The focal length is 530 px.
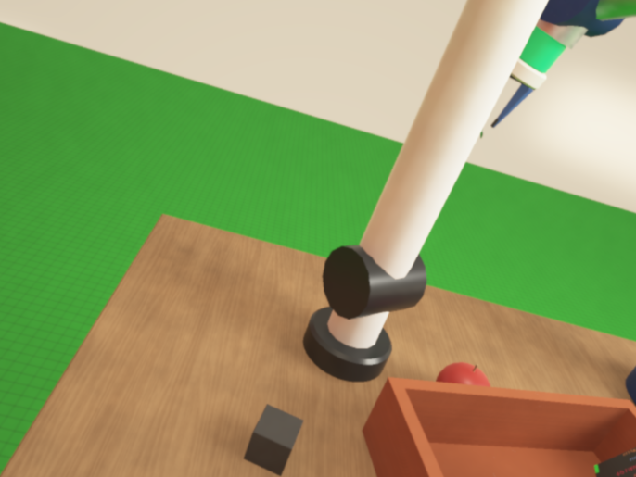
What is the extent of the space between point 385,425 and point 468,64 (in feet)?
1.083

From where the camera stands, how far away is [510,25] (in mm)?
430

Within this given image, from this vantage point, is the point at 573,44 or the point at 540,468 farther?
the point at 573,44

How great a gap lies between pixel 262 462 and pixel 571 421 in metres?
0.343

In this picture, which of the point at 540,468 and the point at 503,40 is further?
the point at 540,468

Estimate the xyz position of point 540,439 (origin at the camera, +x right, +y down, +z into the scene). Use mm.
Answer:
(244, 220, 585)

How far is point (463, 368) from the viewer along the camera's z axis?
0.591 m

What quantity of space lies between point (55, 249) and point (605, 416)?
6.372ft

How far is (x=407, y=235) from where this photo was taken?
0.528m

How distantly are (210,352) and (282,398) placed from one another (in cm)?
9.3

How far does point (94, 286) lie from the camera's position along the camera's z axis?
1.886 metres

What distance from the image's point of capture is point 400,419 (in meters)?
0.471

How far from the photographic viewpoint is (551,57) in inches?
35.07

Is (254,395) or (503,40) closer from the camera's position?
(503,40)

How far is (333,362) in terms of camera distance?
58.5 centimetres

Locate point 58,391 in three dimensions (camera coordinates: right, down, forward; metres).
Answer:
(-0.232, 0.137, 0.468)

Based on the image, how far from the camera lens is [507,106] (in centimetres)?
98.5
